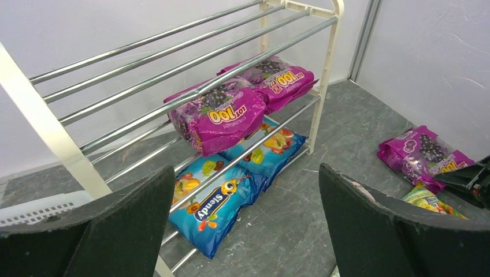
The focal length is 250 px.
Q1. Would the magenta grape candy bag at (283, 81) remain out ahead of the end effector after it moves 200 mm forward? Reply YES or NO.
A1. YES

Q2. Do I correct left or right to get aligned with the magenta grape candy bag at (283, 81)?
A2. right

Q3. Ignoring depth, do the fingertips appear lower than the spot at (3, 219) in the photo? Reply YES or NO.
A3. NO

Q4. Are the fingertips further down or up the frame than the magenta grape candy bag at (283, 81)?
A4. down

